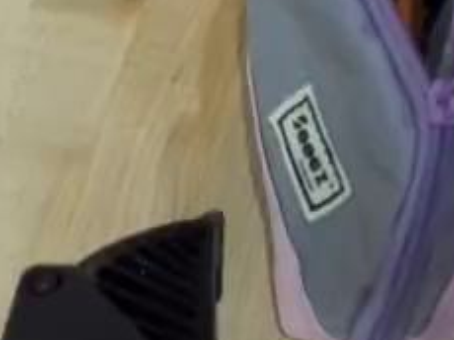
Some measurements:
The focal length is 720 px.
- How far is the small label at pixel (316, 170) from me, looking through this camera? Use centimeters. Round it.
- 23 centimeters.
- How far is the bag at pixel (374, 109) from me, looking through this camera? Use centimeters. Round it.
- 20 centimeters.
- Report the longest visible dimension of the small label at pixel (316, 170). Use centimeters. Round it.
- 4 centimeters.
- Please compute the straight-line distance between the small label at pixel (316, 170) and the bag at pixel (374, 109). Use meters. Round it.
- 0.03 meters.
